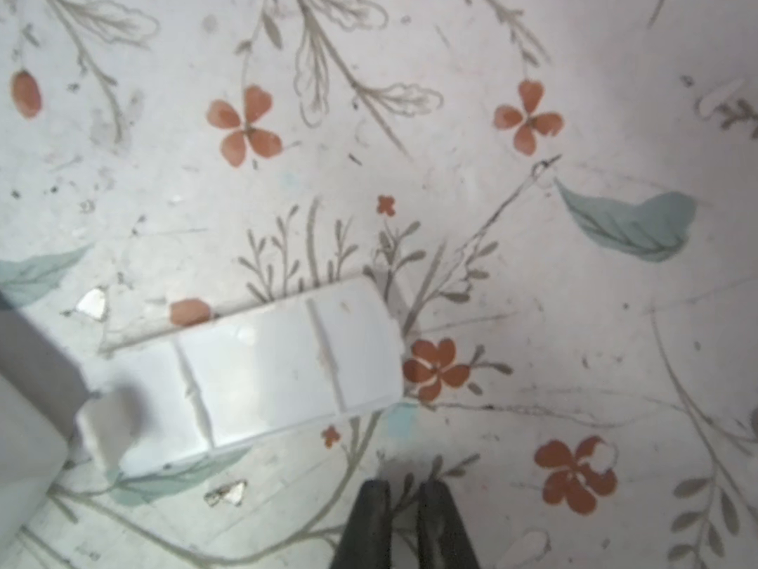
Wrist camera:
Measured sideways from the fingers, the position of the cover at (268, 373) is 1.0 inches left.
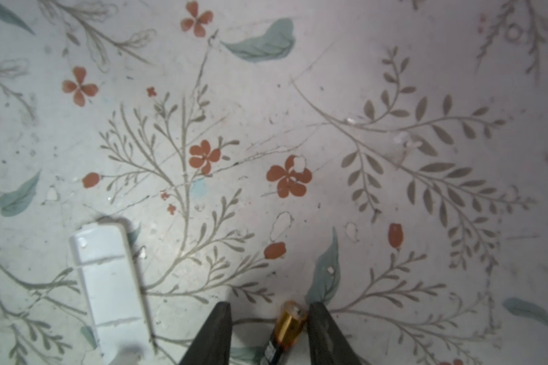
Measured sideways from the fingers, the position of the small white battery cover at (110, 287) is 2.6 inches left.
